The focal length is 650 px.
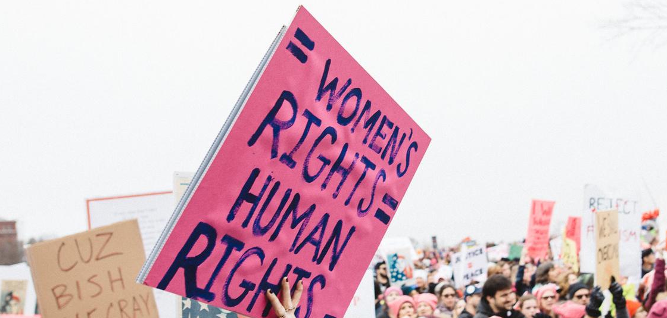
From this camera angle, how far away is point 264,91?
7.18 feet

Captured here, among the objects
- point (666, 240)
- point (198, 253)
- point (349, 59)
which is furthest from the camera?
point (666, 240)

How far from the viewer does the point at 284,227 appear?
7.81 feet

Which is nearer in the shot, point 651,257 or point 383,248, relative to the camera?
point 651,257

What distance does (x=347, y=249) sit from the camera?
2628 mm

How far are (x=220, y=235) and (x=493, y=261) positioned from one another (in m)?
19.4

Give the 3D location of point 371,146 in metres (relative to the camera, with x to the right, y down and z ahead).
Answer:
(0.16, -0.05, 2.69)

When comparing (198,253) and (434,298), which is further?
(434,298)

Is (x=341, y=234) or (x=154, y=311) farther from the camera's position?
(x=154, y=311)

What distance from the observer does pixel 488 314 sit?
19.1ft

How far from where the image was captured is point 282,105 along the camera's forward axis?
89.3 inches

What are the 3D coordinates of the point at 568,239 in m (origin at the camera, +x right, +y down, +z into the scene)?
(4.88, 1.68, 13.57)

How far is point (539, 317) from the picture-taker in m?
5.82

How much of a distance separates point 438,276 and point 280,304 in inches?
514

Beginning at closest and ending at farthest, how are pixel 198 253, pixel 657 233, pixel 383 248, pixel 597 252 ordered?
pixel 198 253
pixel 597 252
pixel 383 248
pixel 657 233

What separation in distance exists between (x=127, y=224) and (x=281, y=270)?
2410 millimetres

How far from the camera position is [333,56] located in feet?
8.03

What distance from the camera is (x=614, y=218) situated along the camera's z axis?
689 cm

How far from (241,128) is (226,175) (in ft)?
0.53

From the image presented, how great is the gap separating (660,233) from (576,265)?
2928mm

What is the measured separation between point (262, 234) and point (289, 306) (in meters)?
0.28

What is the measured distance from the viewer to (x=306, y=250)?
2464 mm

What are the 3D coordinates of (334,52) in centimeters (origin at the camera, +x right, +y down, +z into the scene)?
(0, -40, 245)
